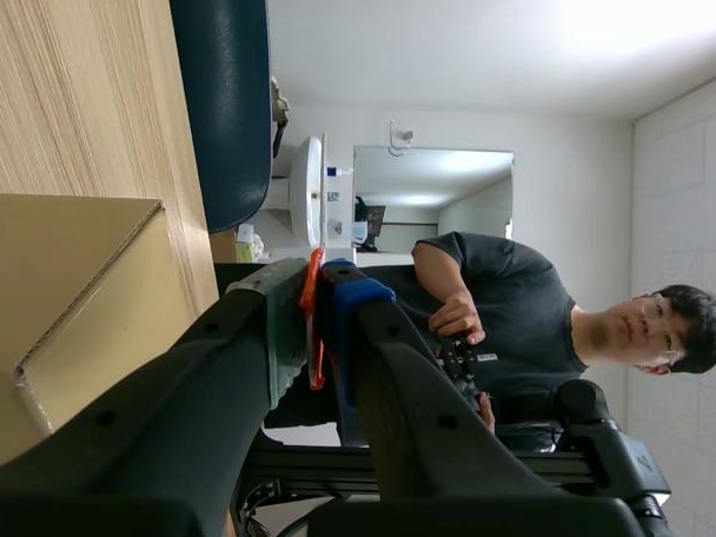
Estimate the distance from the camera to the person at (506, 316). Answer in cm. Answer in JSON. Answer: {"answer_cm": 105.9}
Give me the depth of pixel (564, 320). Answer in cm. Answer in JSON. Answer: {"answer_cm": 107.3}
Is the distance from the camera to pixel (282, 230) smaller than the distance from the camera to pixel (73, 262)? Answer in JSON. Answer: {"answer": false}
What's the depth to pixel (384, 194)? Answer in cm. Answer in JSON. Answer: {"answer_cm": 301.3}
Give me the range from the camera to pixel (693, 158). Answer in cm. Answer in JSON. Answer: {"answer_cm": 204.7}
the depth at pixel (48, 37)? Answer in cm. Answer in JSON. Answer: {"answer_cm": 26.7}
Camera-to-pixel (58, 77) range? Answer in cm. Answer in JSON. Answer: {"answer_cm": 27.7}
